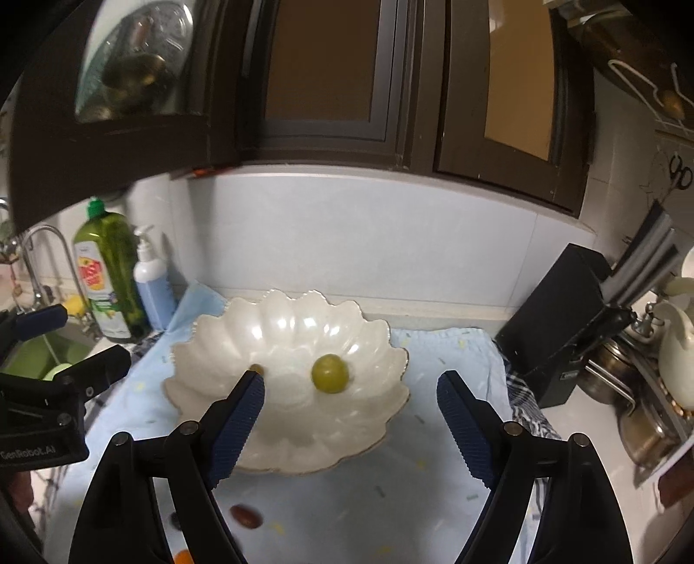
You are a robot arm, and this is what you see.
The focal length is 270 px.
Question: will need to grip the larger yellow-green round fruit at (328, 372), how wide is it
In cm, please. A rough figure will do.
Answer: About 5cm across.

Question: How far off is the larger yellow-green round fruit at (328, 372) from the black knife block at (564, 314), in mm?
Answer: Looks like 317mm.

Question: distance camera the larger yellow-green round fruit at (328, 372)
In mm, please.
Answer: 312mm, roughly.

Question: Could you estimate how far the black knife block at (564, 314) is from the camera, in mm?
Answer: Looks like 268mm.

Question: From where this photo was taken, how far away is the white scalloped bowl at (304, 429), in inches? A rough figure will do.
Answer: It's roughly 11in from the lens.

